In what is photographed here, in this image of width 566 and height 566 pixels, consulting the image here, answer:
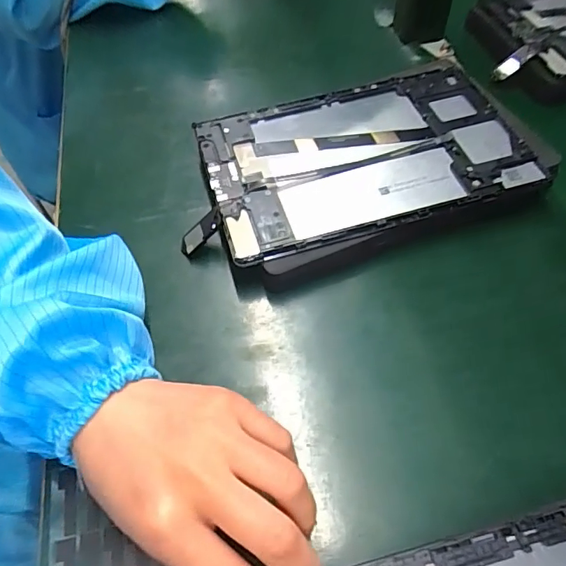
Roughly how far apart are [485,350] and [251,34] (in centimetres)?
43.0

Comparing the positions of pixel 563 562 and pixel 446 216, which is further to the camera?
pixel 446 216

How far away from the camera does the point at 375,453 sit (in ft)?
0.892

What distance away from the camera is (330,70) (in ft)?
1.864

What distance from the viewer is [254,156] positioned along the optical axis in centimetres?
37.1

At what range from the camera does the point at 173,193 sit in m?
0.379

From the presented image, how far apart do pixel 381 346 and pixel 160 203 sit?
0.676 feet

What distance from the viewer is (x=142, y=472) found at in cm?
19.3

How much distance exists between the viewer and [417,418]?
28.1cm

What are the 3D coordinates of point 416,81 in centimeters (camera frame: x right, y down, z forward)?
(11.6, -17.6, 41.5)

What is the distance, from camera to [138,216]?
1.235ft

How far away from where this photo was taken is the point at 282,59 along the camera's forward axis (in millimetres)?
554

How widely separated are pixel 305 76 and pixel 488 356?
416 mm

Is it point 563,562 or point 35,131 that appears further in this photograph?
point 35,131

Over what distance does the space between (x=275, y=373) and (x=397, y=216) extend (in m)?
0.140

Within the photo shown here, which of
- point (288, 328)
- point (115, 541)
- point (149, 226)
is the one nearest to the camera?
point (115, 541)

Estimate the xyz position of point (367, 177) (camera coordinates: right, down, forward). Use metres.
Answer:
(0.063, -0.079, 0.355)

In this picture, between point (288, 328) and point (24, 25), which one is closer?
point (288, 328)

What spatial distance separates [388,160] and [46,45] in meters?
0.465

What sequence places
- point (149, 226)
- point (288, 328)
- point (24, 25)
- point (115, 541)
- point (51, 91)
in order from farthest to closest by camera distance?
point (51, 91) → point (24, 25) → point (149, 226) → point (288, 328) → point (115, 541)

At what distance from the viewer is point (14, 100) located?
0.727 m

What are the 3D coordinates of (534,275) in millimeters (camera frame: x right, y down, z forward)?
(177, -5, 333)
